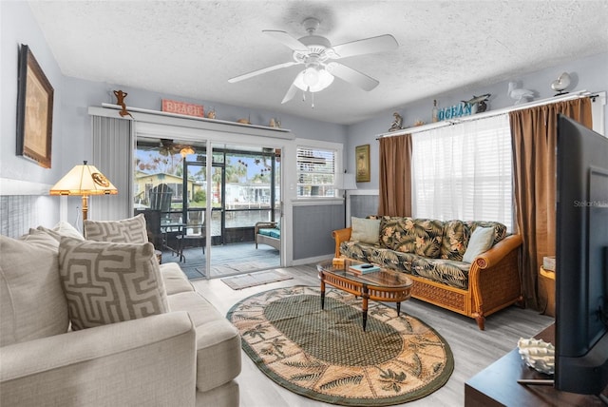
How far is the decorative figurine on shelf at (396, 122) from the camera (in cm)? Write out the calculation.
Edge pixels: (397, 112), (393, 131)
Actual size ≈ 29.4 cm
Size in the image = √((397 − 393)² + (131 − 112)²) = 19 px
Focal length ≈ 300 px
Distance from the camera = focal length × actual size / size in the image = 300 × 29.4 / 19 = 464.2 cm
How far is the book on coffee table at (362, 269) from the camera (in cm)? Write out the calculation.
Edge pixels: (349, 270), (380, 267)
Actual size ≈ 29.2 cm
Size in the image = √((380 − 349)² + (270 − 267)²) = 31 px
Distance from the camera = focal length × actual size / size in the image = 300 × 29.2 / 31 = 282.6 cm
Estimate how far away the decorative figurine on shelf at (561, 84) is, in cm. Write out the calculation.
Edge pixels: (563, 72), (563, 94)
Actual size ≈ 21.0 cm
Size in the image = 94 − 72 = 22 px
Distance from the camera = focal length × actual size / size in the image = 300 × 21.0 / 22 = 286.4 cm
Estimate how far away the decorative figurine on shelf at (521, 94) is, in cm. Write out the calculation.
Edge pixels: (507, 93), (535, 93)
Actual size ≈ 30.0 cm
Size in the image = 535 − 507 = 28 px
Distance from the camera = focal length × actual size / size in the image = 300 × 30.0 / 28 = 321.4 cm
